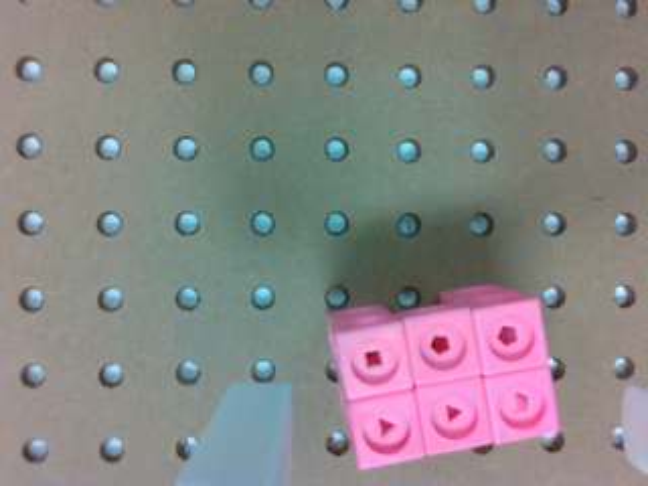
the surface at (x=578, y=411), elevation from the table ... 0.000m.
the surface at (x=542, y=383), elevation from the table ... 0.040m.
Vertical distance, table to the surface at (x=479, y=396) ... 0.040m.
